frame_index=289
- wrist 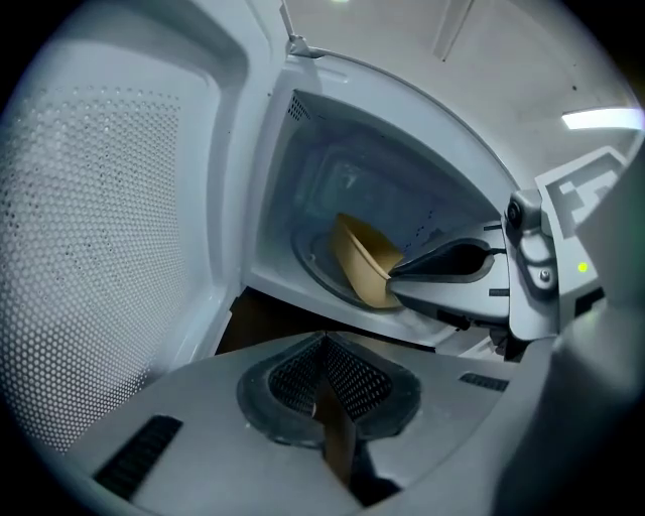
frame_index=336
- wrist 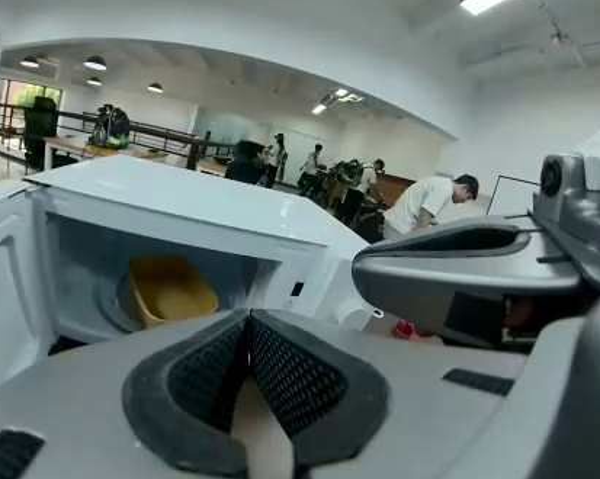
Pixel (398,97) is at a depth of 241cm.
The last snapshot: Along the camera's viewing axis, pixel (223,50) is 181cm out.
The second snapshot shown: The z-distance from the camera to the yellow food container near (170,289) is 35cm.
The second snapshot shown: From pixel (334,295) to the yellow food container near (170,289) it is 29cm.
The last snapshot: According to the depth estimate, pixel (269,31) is 182cm from the camera.
